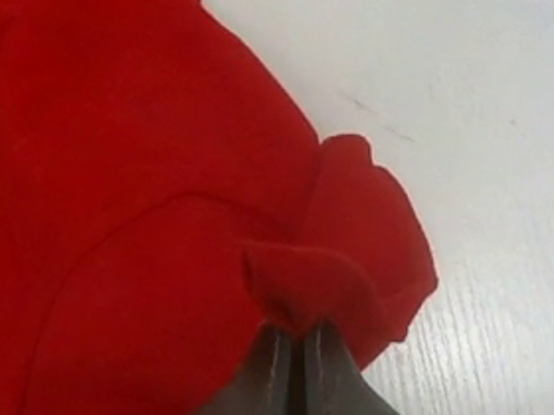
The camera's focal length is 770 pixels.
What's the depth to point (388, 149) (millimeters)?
385 millimeters.
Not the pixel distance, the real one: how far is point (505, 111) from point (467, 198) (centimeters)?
4.9 centimeters.
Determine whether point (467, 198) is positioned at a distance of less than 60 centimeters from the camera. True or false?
True.
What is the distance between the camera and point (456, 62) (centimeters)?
39.3 centimeters.
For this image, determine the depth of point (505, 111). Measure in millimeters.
386 millimeters.
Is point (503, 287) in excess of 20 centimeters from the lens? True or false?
True.
